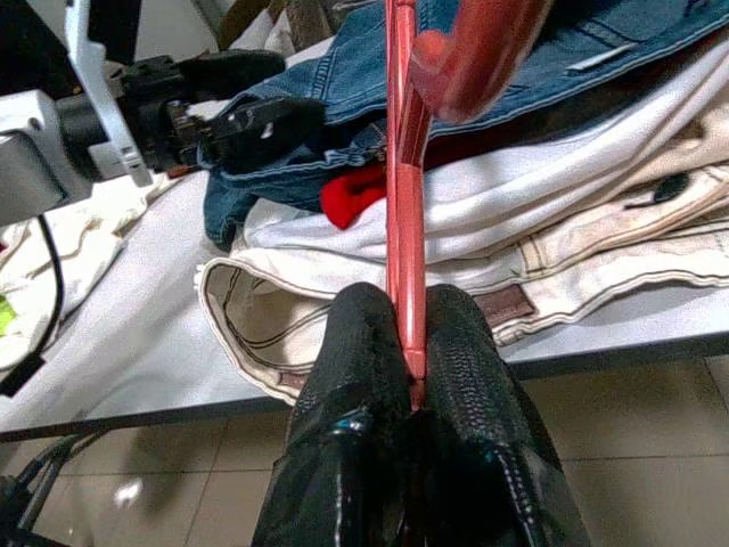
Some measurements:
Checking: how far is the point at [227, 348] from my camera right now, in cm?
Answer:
about 24 cm
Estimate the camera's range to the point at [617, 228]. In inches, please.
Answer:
about 9 in
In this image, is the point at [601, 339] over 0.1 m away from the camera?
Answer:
yes
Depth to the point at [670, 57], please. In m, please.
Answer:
about 0.20 m
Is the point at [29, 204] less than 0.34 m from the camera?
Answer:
yes
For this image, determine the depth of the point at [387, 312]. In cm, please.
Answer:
about 8 cm
